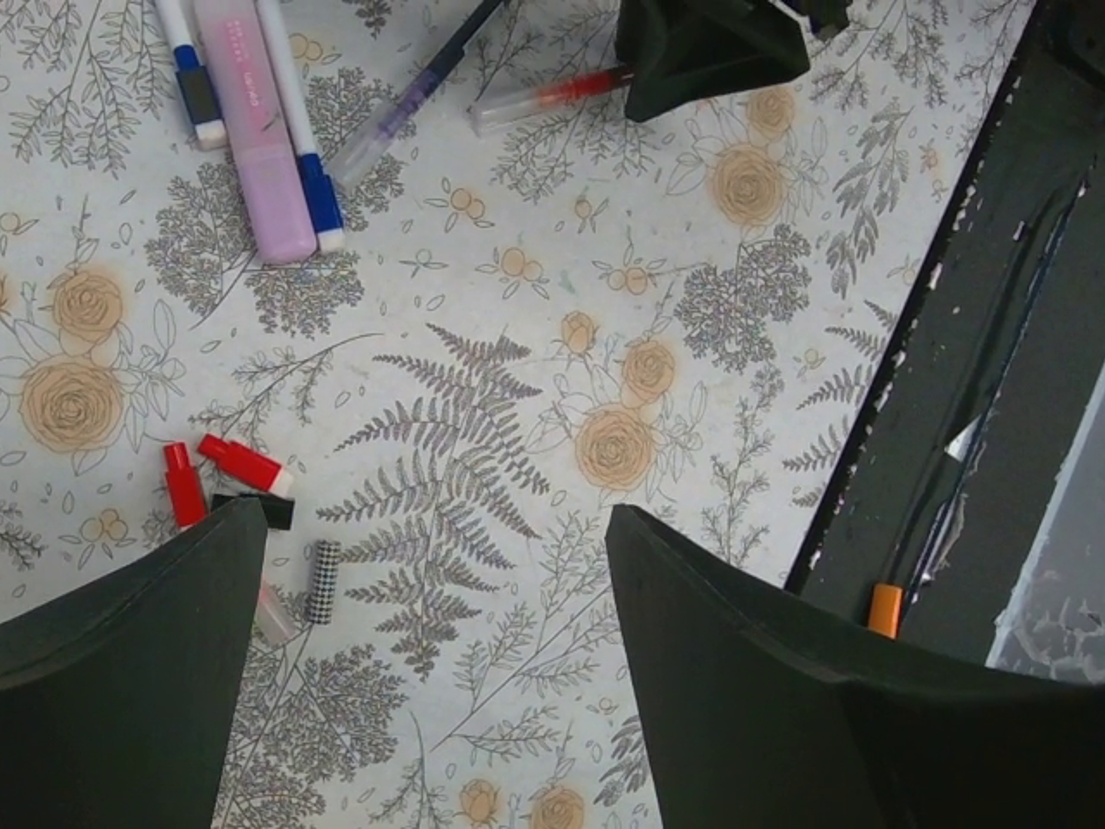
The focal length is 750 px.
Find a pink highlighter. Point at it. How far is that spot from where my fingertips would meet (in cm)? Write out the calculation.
Where the fingertips would meet: at (438, 516), depth ≈ 14.9 cm
Pink highlighter: at (239, 68), depth ≈ 29.8 cm
Ahead = object depth - fingertip depth = 29.8 - 14.9 = 14.9 cm
Right of the fingertips ≈ -8.3 cm
Down from the fingertips ≈ -16.2 cm
Straight-line distance = √(ahead² + right² + down²) = √(14.9² + (-8.3)² + (-16.2)²) = 23.5 cm
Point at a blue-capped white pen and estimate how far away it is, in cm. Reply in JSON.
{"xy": [325, 215], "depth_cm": 31.0}
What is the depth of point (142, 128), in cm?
30.5
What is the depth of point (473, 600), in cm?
33.6
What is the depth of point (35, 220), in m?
0.297
